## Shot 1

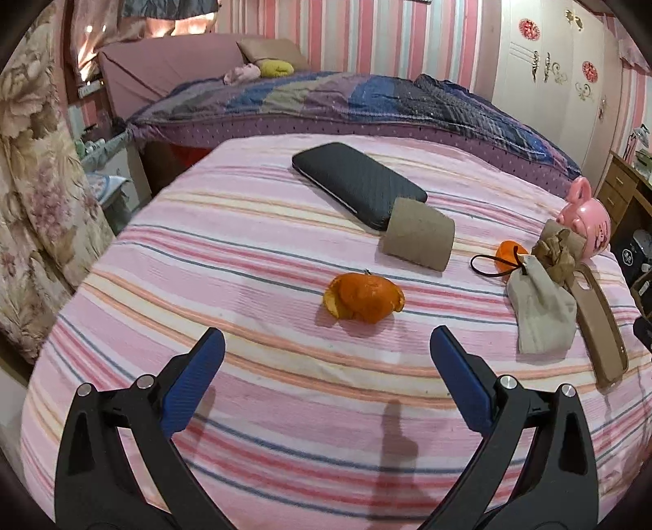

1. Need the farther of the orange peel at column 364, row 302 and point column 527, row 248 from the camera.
point column 527, row 248
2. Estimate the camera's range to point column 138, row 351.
127 mm
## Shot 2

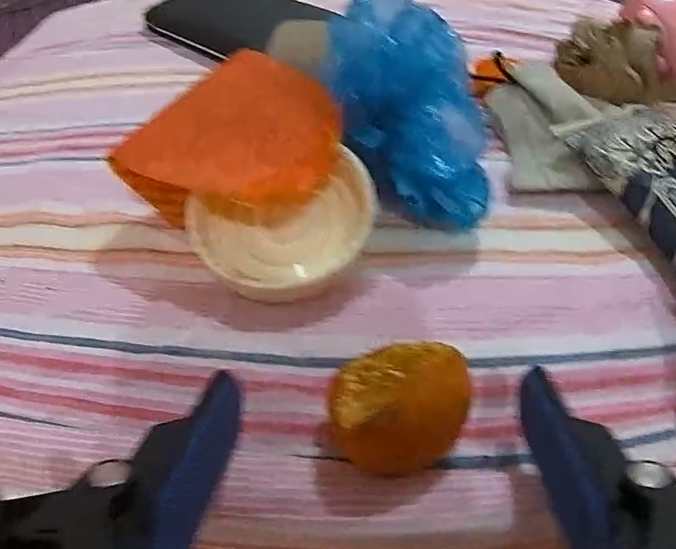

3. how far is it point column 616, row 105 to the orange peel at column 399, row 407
210 mm
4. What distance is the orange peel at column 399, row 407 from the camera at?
101 mm
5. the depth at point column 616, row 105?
217 mm
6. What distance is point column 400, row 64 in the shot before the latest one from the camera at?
1891 mm
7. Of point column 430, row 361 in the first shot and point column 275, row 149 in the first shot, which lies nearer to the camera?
point column 430, row 361 in the first shot
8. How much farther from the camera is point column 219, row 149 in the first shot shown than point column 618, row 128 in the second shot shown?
184 mm
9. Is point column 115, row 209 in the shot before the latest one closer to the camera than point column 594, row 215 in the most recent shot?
no
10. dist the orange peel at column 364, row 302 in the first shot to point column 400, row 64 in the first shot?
2743 mm
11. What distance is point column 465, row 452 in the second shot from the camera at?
120 mm
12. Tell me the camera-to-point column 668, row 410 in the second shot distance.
121 mm
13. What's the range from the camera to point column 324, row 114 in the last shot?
162 mm
